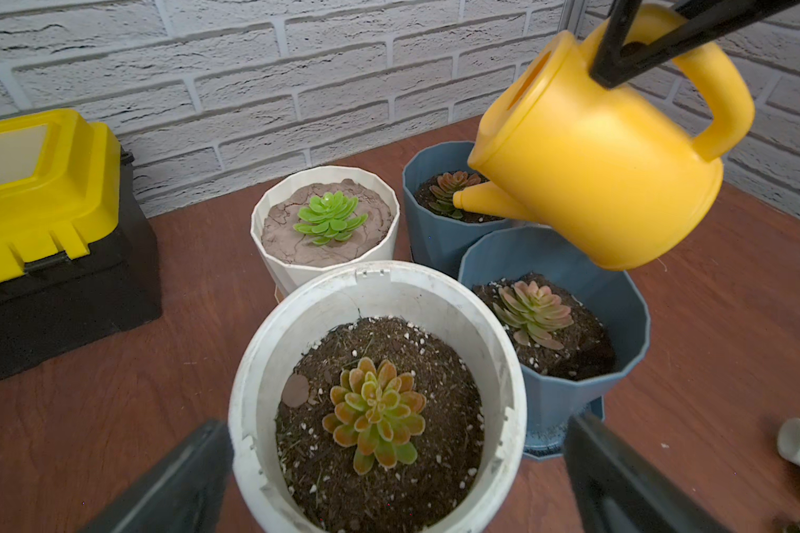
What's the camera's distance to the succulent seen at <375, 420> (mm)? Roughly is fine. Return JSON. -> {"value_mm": 216}
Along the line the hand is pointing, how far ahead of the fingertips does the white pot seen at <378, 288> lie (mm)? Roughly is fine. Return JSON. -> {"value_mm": 160}
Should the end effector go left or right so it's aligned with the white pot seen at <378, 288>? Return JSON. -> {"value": "left"}
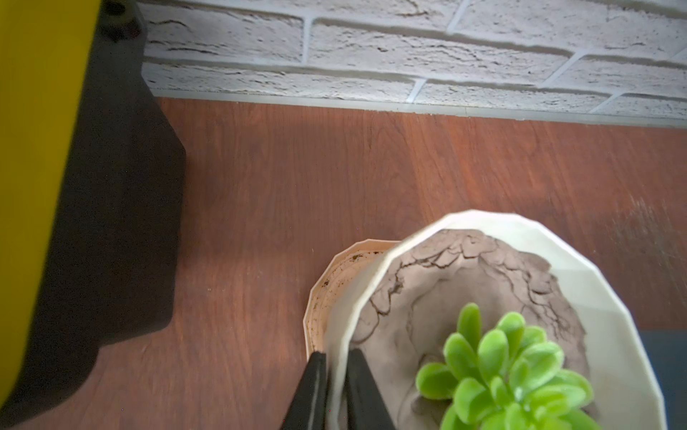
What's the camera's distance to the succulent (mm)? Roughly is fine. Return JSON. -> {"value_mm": 97}
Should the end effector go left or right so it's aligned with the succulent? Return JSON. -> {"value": "right"}
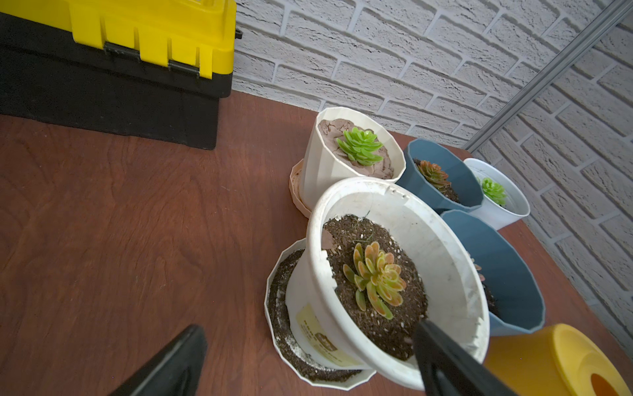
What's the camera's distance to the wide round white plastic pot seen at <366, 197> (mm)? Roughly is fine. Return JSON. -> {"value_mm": 238}
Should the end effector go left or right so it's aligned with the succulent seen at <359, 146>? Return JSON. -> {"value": "right"}
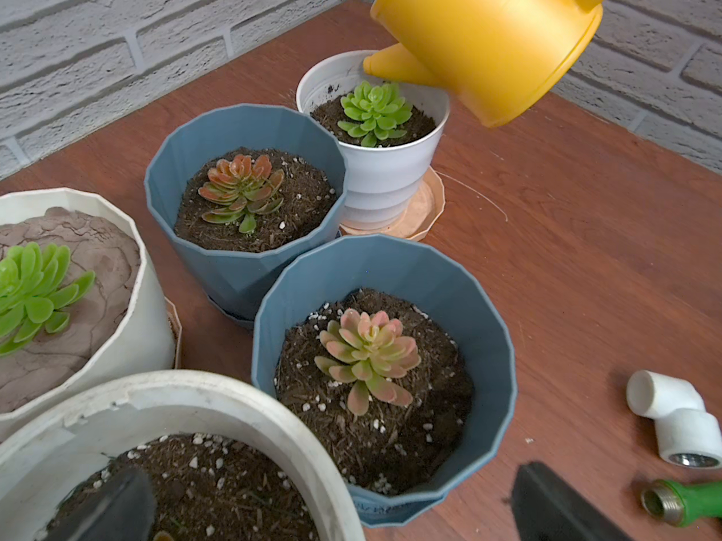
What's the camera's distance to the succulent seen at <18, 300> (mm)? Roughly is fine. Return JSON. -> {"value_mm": 209}
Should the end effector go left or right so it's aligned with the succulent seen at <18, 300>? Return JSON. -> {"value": "left"}
